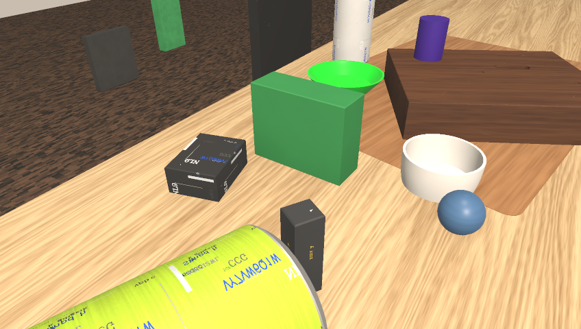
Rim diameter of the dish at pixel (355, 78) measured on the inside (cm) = 8.9 cm
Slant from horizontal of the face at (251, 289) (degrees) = 23 deg
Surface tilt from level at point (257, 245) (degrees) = 1 deg
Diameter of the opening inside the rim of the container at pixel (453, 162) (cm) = 5.9 cm
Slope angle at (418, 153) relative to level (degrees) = 83 deg
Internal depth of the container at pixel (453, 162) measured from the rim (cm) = 2.5 cm
